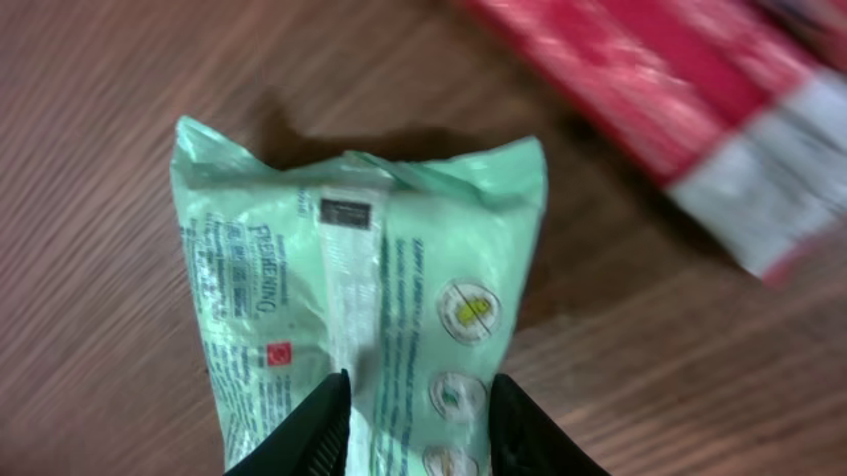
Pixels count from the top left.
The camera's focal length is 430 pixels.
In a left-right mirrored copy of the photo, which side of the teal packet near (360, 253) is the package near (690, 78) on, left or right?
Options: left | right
left
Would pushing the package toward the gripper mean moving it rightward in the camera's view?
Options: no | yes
no
